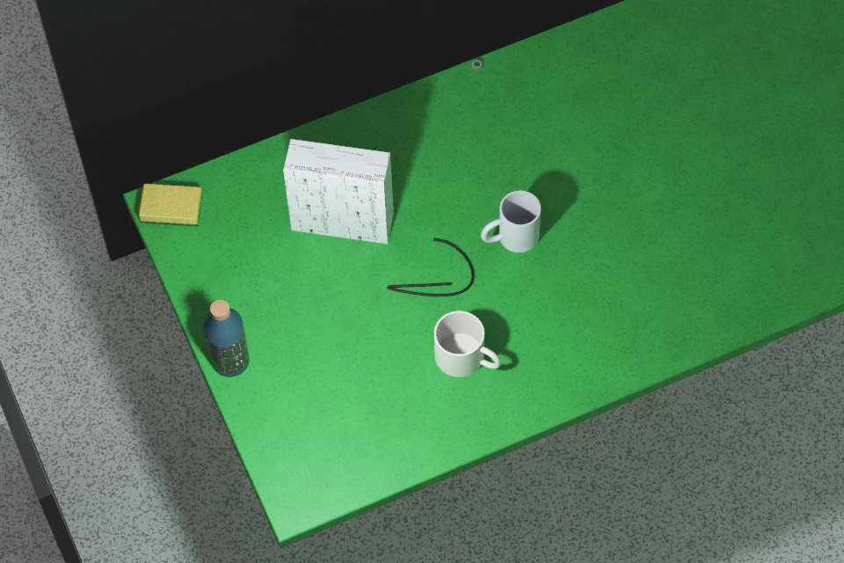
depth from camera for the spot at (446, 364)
~368 centimeters

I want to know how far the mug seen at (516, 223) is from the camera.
~383 centimeters

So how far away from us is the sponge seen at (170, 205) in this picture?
~383 centimeters

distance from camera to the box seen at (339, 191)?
~369 centimeters

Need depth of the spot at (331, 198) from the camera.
~372 centimeters

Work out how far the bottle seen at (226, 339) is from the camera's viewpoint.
~359 centimeters

